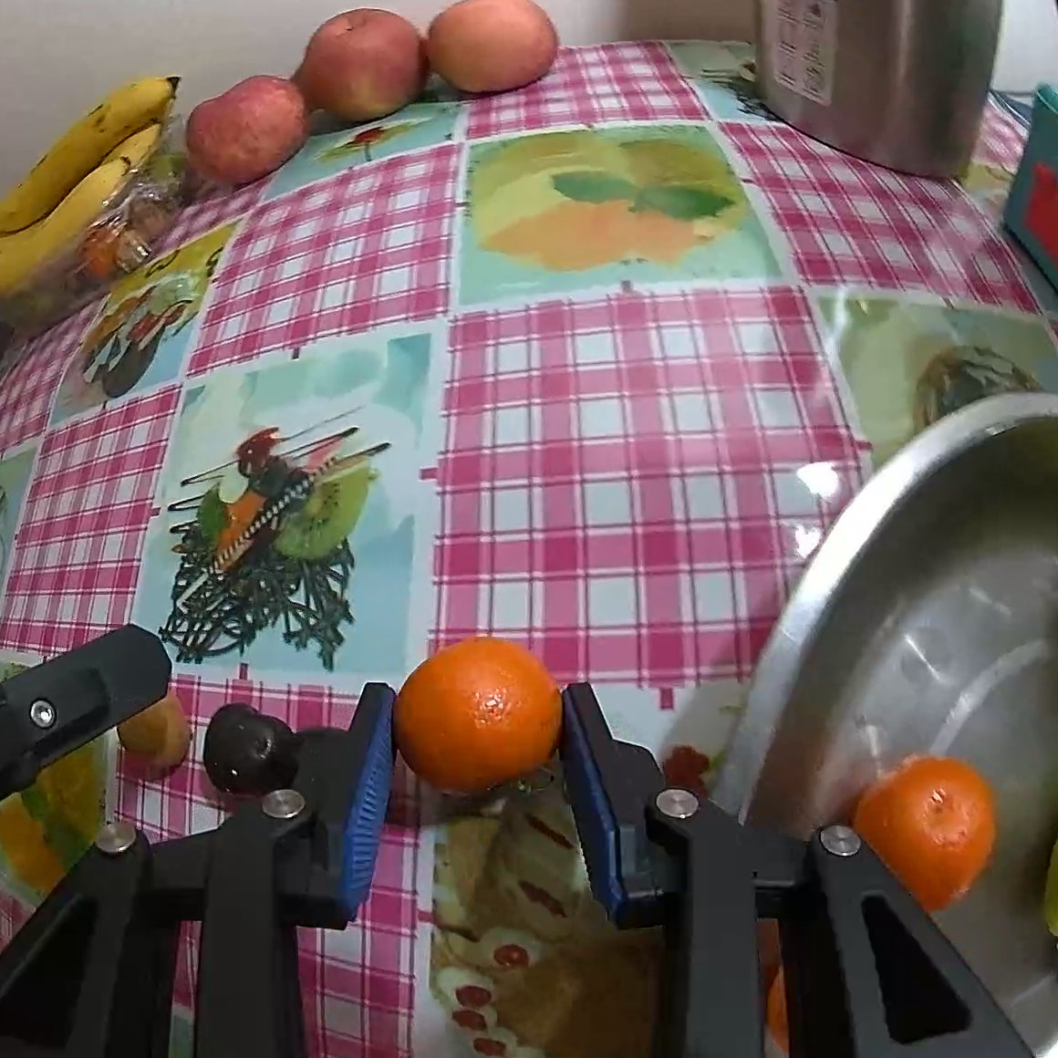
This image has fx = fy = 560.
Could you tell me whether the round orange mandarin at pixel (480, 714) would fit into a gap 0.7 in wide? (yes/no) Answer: no
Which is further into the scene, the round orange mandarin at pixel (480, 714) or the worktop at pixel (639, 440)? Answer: the worktop
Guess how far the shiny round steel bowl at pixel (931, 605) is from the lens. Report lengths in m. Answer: 0.110 m
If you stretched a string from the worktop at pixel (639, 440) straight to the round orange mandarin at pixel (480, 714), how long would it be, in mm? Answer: 89 mm
